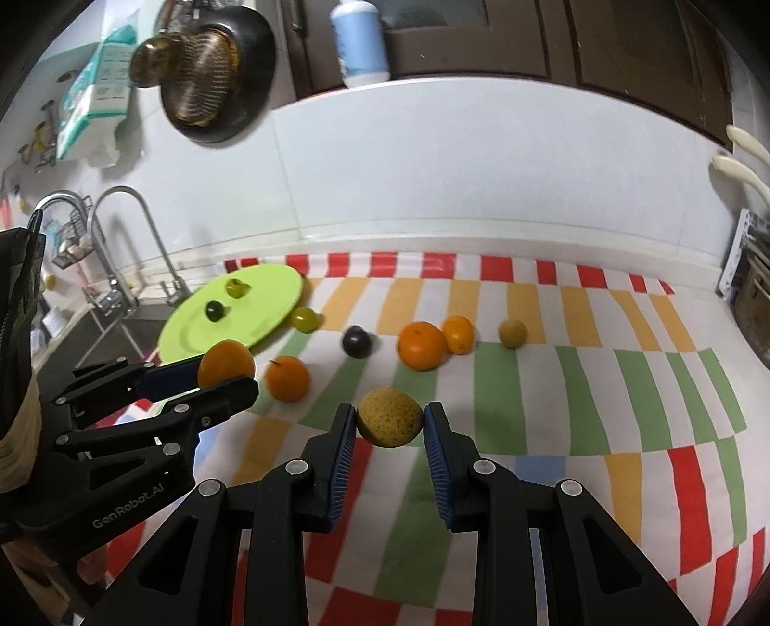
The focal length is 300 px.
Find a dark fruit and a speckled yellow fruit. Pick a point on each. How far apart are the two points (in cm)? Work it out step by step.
Dark fruit: pixel (356, 342), depth ~ 26.6 cm
Speckled yellow fruit: pixel (389, 416), depth ~ 11.4 cm
Offset across the image ~ 3.8 cm
Depth offset = 26.6 - 11.4 = 15.2 cm
Distance = sqrt(offset across the image**2 + depth offset**2) = sqrt(3.8**2 + 15.2**2) = 15.7 cm
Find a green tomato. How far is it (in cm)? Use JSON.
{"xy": [303, 318], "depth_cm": 30.6}
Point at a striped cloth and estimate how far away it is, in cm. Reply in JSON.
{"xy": [624, 390], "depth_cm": 20.0}
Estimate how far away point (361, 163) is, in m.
0.334
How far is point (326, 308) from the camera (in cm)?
34.9
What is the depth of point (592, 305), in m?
0.289
